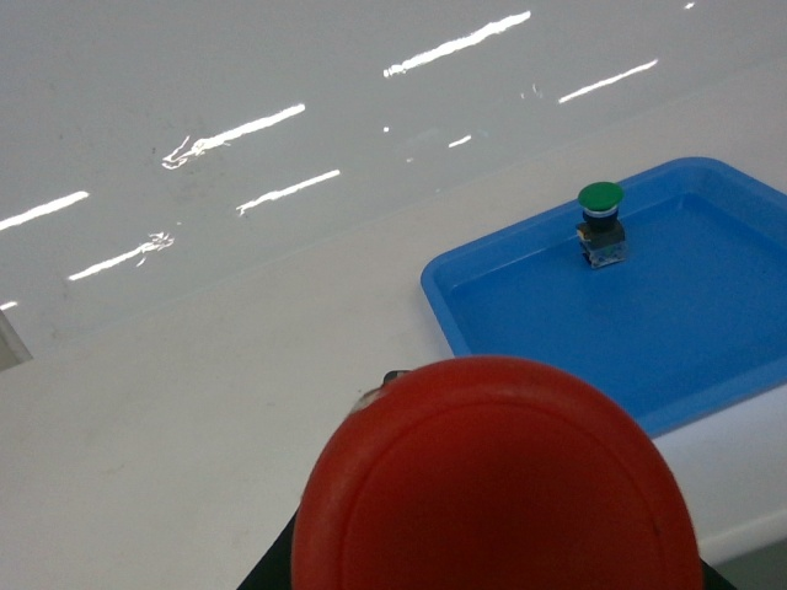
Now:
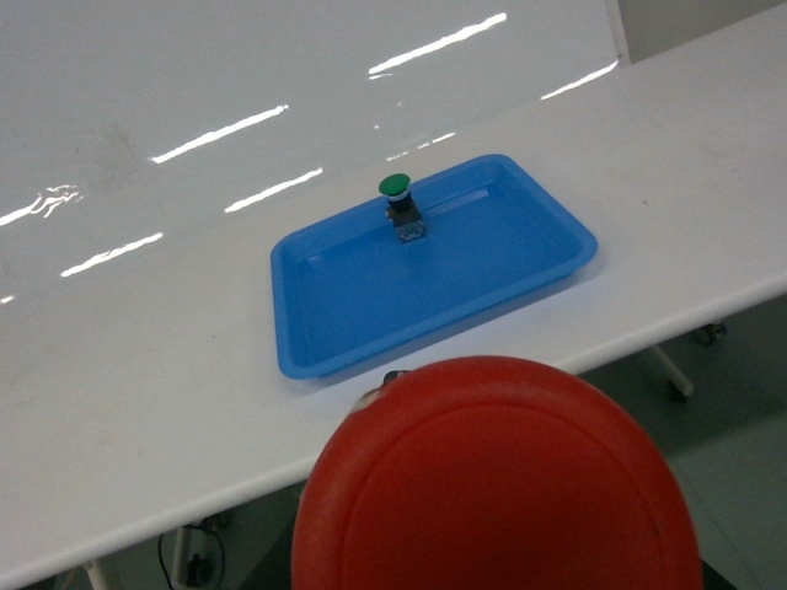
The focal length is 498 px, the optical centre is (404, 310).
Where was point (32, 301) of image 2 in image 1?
[95, 330]
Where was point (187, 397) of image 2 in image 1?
hidden
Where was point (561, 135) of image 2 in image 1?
[758, 131]
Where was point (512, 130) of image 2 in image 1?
[682, 125]
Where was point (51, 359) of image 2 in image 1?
[135, 410]
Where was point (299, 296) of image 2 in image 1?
[470, 339]
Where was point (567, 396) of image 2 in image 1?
on the gripper
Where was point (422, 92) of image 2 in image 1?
[566, 79]
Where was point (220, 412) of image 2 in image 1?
hidden
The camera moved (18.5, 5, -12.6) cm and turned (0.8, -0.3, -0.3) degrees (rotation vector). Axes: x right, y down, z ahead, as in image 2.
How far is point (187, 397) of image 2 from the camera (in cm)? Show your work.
Match in image 1: hidden, so can't triangulate
Depth ≈ 52.4 cm
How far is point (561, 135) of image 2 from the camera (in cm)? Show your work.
Match in image 1: (758, 131)
Lens distortion: small
Without the rotation = (758, 131) rotated by (-0.8, 0.3, 0.3) degrees = (761, 140)
Parallax in x = 761 − 561 = 200 px
Pixels from centre = 761 − 404 = 357 px
Depth = (focal length × move right − pixels from centre × move ahead) / parallax = (498 × 18.5 − 357 × (-12.6)) / 200 = (9213 − (-4498.2)) / 200 = 13711.2 / 200 = 68.6 cm
